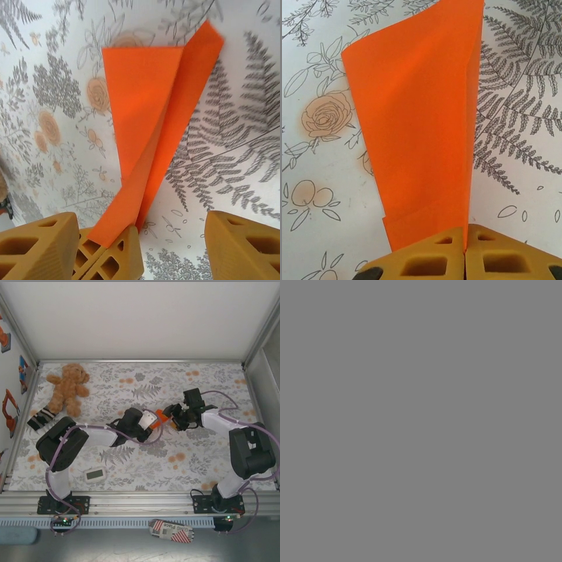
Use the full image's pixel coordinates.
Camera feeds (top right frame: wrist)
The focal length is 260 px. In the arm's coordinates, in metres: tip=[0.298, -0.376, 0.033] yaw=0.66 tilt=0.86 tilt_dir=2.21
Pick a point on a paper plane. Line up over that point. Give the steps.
Paper plane: pixel (420, 122)
Spot straight below the gripper: (463, 242)
Error right in the image ~ -0.022 m
Error up in the image ~ 0.058 m
Image right, in the arm's axes = (cos(yaw), sin(yaw)) = (cos(0.66), sin(0.66)) = (0.790, 0.613)
Image up, in the arm's axes = (-sin(yaw), cos(yaw)) = (-0.613, 0.790)
Move = error right * image right + error up * image up = -0.022 * (0.790, 0.613) + 0.058 * (-0.613, 0.790) = (-0.053, 0.032) m
Goal = tip + move = (0.298, -0.376) + (-0.053, 0.032) = (0.245, -0.344) m
Length of the move = sqrt((-0.053)**2 + 0.032**2) = 0.062 m
Lined up already (within 0.02 m)? 0.062 >= 0.02, so no
